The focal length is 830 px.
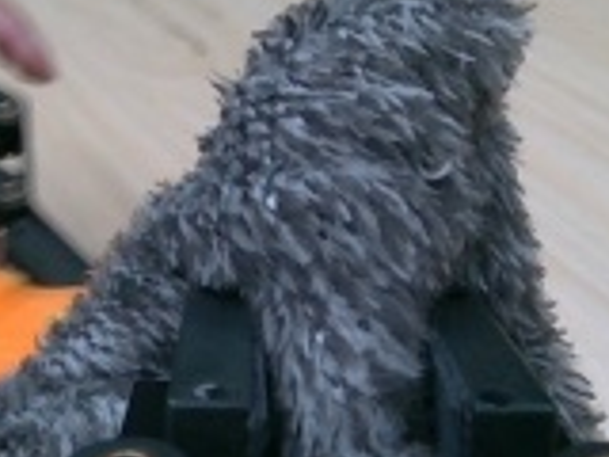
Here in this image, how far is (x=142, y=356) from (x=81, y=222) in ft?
0.862

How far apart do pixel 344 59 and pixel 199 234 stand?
25 mm

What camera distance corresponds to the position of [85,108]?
0.409 meters

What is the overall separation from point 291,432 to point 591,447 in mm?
27

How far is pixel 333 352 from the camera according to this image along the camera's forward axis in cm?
8.2

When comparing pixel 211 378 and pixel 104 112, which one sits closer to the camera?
pixel 211 378

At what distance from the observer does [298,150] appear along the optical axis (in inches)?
3.47

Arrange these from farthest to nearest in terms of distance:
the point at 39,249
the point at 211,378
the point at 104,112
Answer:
the point at 104,112
the point at 39,249
the point at 211,378

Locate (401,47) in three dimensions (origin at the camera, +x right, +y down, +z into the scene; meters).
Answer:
(0.010, -0.019, 0.091)

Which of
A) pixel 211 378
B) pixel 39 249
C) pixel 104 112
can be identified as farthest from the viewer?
pixel 104 112

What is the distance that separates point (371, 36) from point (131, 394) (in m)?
0.046

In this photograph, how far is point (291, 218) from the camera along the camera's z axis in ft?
0.283

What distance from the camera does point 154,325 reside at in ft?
0.309

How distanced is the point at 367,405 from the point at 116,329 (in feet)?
0.105

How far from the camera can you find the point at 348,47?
9.1cm

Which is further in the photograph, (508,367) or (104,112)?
(104,112)

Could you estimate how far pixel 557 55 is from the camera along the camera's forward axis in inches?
16.06

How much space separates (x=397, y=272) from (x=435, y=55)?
0.080 ft

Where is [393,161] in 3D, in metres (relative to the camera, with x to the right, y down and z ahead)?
(0.009, -0.007, 0.089)

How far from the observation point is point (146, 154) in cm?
37.8

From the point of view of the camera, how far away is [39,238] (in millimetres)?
196

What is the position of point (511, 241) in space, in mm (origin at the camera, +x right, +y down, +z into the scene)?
(24, 2, 99)
